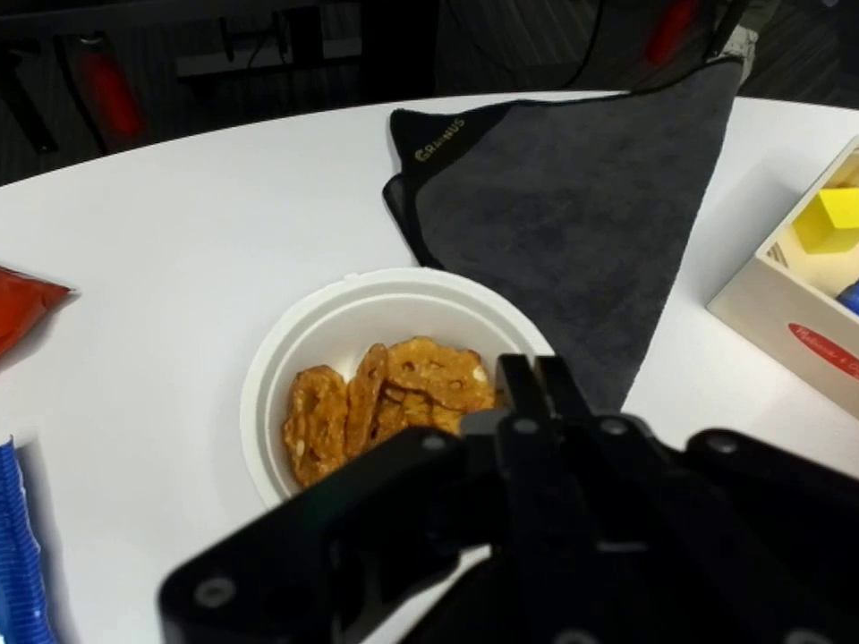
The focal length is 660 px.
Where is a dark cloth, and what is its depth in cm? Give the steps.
Position in the image: (564, 196)
Edge pixels: (391, 134), (688, 239)
Apparent size = √((688 - 391)² + (239 - 134)²) = 315 px
Real size ≈ 20.9 cm
Depth = focal length · real size / apparent size = 660 · 20.9 / 315 = 43.8 cm
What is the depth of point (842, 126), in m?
0.496
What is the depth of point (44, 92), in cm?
146.9
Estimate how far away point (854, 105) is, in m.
1.578
